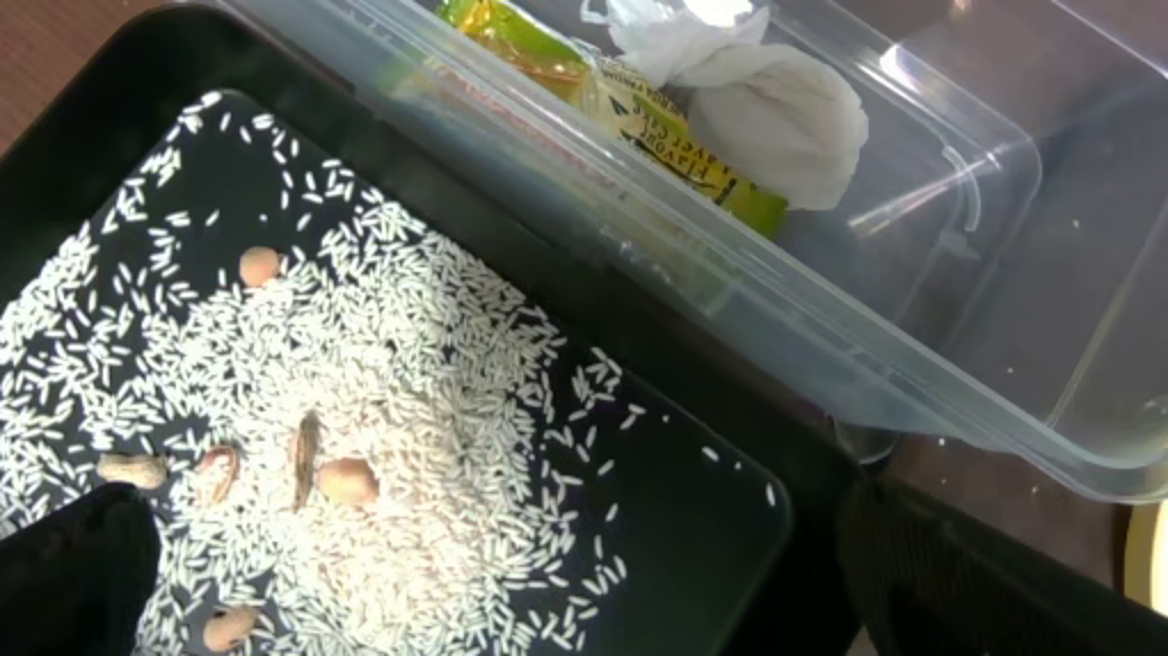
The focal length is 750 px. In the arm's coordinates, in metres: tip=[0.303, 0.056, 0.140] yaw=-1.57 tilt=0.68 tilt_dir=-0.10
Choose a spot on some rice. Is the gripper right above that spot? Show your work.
Rice: pixel (373, 442)
Where the gripper would land: (453, 465)
Offset right in the image ~ -0.026 m
Offset up in the image ~ 0.007 m
Image right, in the arm's axes = (cos(yaw), sin(yaw)) = (cos(-1.57), sin(-1.57)) = (0.001, -1.000)
Image up, in the arm's axes = (-sin(yaw), cos(yaw)) = (1.000, 0.001)
Move = offset right * image right + offset up * image up = -0.026 * (0.001, -1.000) + 0.007 * (1.000, 0.001) = (0.007, 0.026) m
Target = tip + move = (0.303, 0.056) + (0.007, 0.026) = (0.310, 0.082) m
Distance to move = sqrt(0.007**2 + 0.026**2) = 0.027 m
Lined up (within 0.02 m)? 0.027 >= 0.02, so no
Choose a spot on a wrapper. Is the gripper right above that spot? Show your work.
Wrapper: pixel (602, 85)
Where the gripper would land: (453, 465)
Offset right in the image ~ 0.046 m
Offset up in the image ~ 0.123 m
Image right, in the arm's axes = (cos(yaw), sin(yaw)) = (cos(-1.57), sin(-1.57)) = (0.001, -1.000)
Image up, in the arm's axes = (-sin(yaw), cos(yaw)) = (1.000, 0.001)
Move = offset right * image right + offset up * image up = 0.046 * (0.001, -1.000) + 0.123 * (1.000, 0.001) = (0.123, -0.046) m
Target = tip + move = (0.303, 0.056) + (0.123, -0.046) = (0.426, 0.010) m
Distance to move = sqrt(0.123**2 + (-0.046)**2) = 0.131 m
Lined up (within 0.02 m)? 0.131 >= 0.02, so no
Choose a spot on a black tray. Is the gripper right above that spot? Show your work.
Black tray: pixel (28, 142)
Where the gripper would land: (453, 465)
Offset right in the image ~ -0.127 m
Offset up in the image ~ 0.092 m
Image right, in the arm's axes = (cos(yaw), sin(yaw)) = (cos(-1.57), sin(-1.57)) = (0.001, -1.000)
Image up, in the arm's axes = (-sin(yaw), cos(yaw)) = (1.000, 0.001)
Move = offset right * image right + offset up * image up = -0.127 * (0.001, -1.000) + 0.092 * (1.000, 0.001) = (0.092, 0.127) m
Target = tip + move = (0.303, 0.056) + (0.092, 0.127) = (0.395, 0.183) m
Distance to move = sqrt(0.092**2 + 0.127**2) = 0.157 m
Lined up (within 0.02 m)? 0.157 >= 0.02, so no
